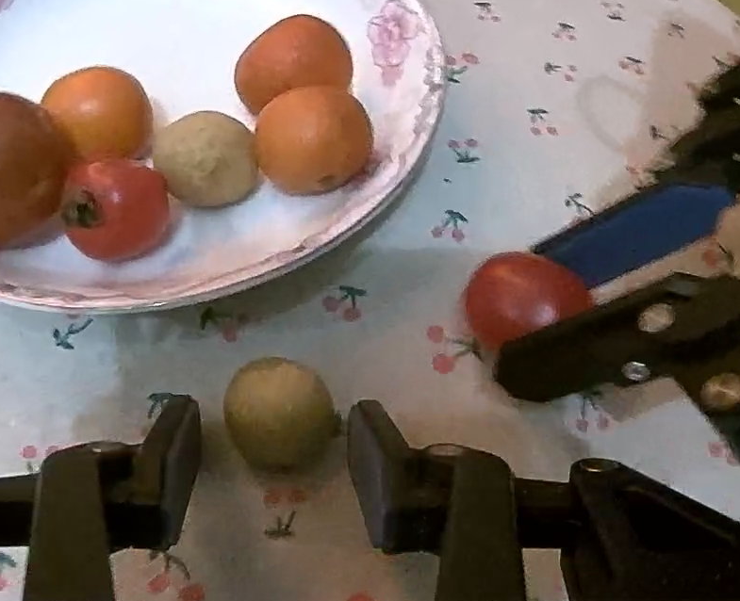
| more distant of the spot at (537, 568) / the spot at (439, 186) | the spot at (439, 186) |
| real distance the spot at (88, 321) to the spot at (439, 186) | 11.3 centimeters |
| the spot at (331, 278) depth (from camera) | 19.8 centimeters |
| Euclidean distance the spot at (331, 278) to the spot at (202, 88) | 8.1 centimeters |
